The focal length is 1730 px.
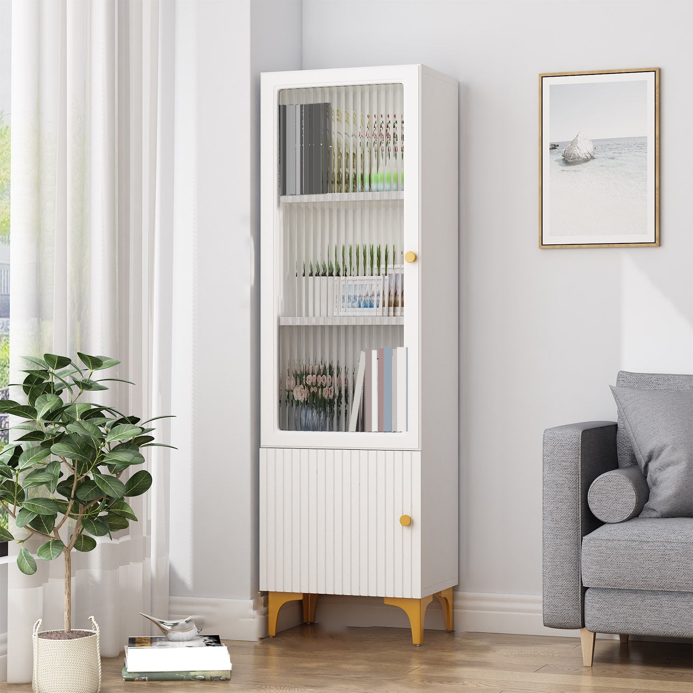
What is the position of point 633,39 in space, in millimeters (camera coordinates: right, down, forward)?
(994, -1063, 6009)

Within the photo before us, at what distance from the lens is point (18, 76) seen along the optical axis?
4792 millimetres

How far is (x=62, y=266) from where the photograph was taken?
4988mm

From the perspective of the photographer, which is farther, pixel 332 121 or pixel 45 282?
pixel 332 121

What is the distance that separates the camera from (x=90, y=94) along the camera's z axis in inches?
206

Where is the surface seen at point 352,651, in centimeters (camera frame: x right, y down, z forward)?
(2, 98, 556)

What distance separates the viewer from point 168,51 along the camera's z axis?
6.04 metres

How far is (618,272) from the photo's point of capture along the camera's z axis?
19.7 feet

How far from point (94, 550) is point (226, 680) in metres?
0.61

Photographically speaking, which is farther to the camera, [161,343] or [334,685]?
[161,343]

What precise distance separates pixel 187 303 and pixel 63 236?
3.63 ft

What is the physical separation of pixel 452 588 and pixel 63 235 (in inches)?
79.7

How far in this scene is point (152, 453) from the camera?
231 inches

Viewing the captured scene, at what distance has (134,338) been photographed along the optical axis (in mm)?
5492

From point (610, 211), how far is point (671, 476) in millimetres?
1227

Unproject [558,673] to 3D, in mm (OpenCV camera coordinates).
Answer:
(615, 948, 5021)

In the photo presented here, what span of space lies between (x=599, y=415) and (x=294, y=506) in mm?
1120

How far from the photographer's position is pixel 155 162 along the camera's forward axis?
228 inches

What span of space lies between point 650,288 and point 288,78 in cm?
143

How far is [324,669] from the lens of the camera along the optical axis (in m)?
5.14

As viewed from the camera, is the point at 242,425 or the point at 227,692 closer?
the point at 227,692
